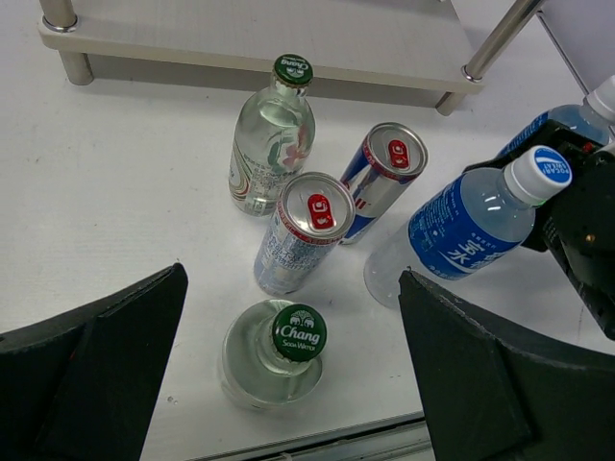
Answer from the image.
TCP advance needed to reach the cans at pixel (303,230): 7.3 cm
